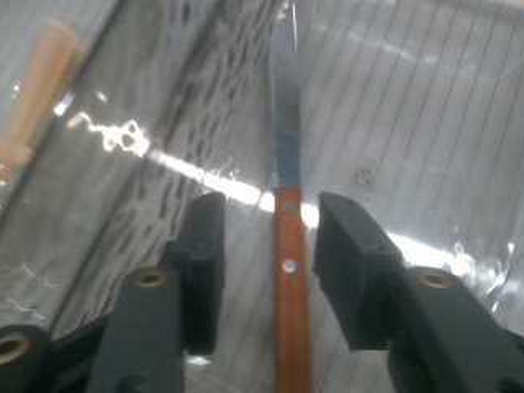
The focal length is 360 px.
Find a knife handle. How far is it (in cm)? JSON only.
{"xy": [293, 346], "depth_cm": 13.9}
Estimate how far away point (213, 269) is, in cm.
7.8
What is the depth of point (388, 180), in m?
0.178
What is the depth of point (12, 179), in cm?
19.5
